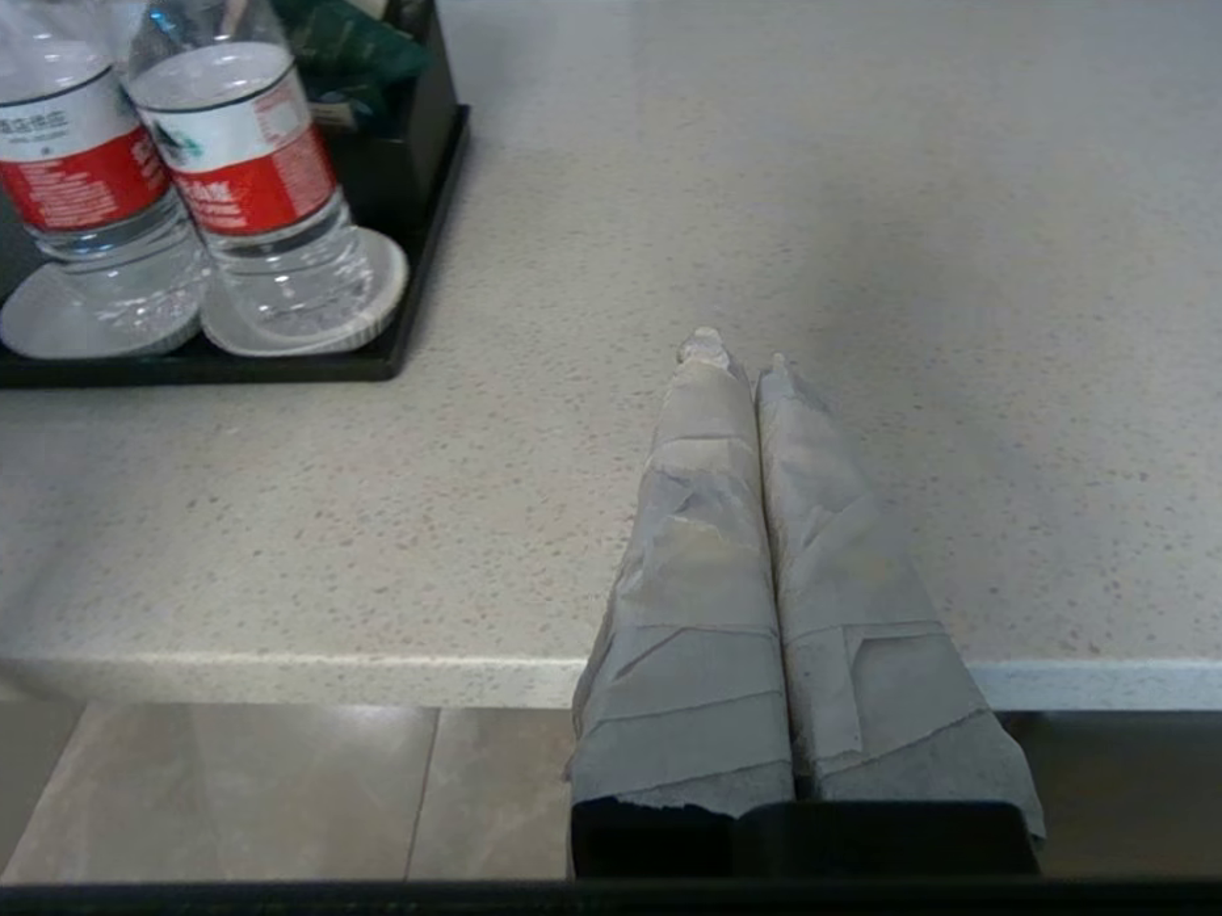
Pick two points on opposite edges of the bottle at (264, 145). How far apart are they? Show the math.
Real span: about 5.7 cm
Edges: (175, 180), (313, 127)
Span in pixels = sqrt((313 - 175)^2 + (180 - 127)^2) = 148 px
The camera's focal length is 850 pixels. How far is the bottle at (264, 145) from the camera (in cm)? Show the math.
Distance = focal length * real span / span in pixels = 850 * 5.7 / 148 = 32.7 cm
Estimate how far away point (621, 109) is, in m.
0.505
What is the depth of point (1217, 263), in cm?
40.9
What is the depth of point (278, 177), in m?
0.340
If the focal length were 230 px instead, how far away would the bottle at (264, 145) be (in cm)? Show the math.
Distance = focal length * real span / span in pixels = 230 * 5.7 / 148 = 8.9 cm
